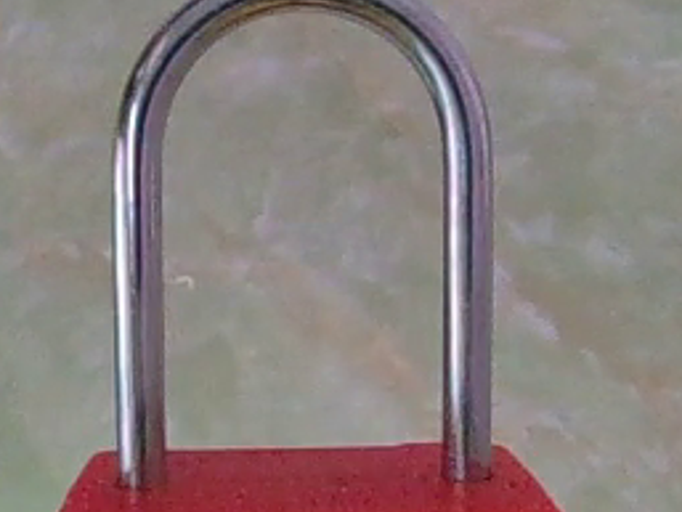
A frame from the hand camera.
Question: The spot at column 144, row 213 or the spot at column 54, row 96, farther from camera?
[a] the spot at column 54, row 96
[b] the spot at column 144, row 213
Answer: a

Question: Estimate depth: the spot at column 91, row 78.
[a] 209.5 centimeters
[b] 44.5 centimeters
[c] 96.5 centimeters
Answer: b

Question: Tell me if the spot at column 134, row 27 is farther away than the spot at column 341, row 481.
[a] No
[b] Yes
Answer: b

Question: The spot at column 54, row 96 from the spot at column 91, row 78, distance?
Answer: 1.8 centimeters

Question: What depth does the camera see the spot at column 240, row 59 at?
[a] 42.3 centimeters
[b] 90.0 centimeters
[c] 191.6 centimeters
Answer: a

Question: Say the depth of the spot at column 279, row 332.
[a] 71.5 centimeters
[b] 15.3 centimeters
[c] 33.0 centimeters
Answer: c

